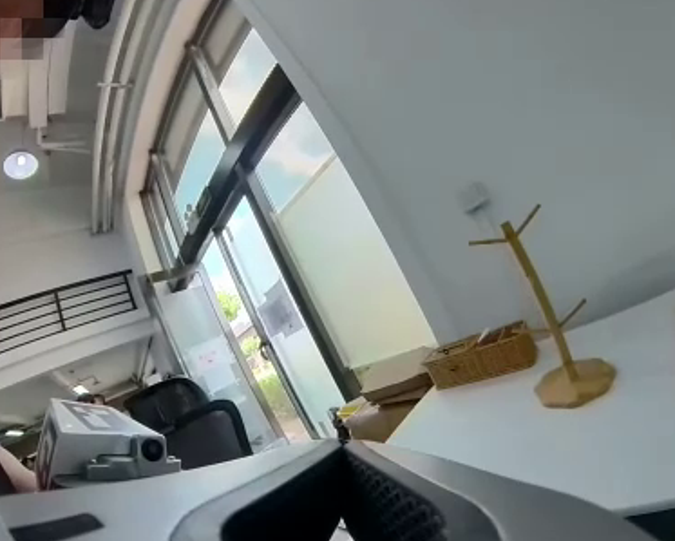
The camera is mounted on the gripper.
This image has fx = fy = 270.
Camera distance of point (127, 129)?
113.8 inches
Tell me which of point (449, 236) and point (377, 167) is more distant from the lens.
point (377, 167)
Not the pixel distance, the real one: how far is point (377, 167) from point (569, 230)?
29.0 inches
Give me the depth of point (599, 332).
19.3 inches
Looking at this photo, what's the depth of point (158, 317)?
99.2 inches
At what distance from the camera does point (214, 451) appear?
31.5 inches
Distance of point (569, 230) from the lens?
27.1 inches
